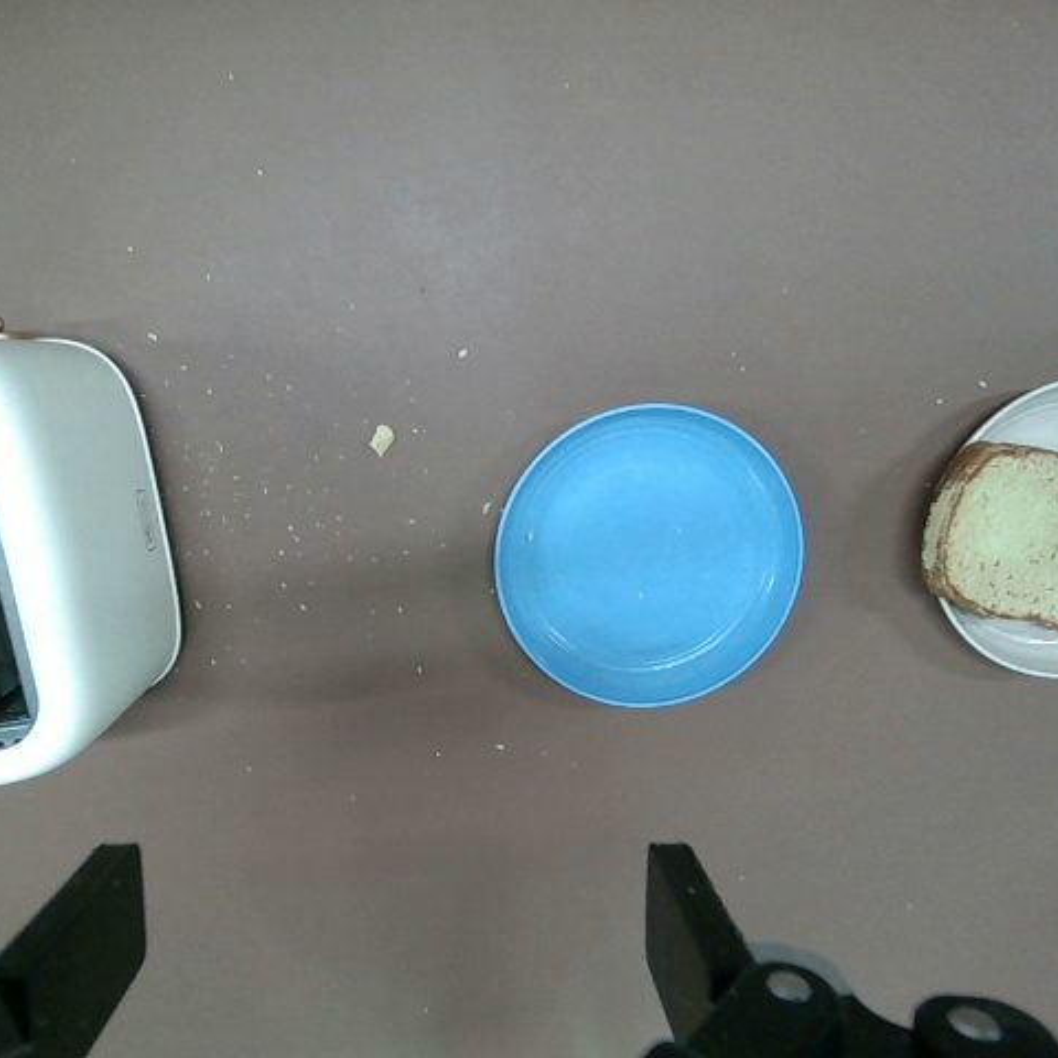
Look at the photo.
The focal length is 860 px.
Query: Let me know the depth of the toaster at pixel (1, 446).
(1) 24 inches
(2) 16 inches
Result: 2
Query: Estimate depth: the blue plate at pixel (649, 549).
(1) 22 inches
(2) 36 inches
(3) 59 inches
Result: 1
Query: For the log: distance between the toaster at pixel (1, 446) and the blue plate at pixel (649, 549)?
(1) 23 inches
(2) 15 inches
Result: 2
Query: How about the blue plate at pixel (649, 549), does it exceed 20 inches across?
(1) No
(2) Yes
Result: 1
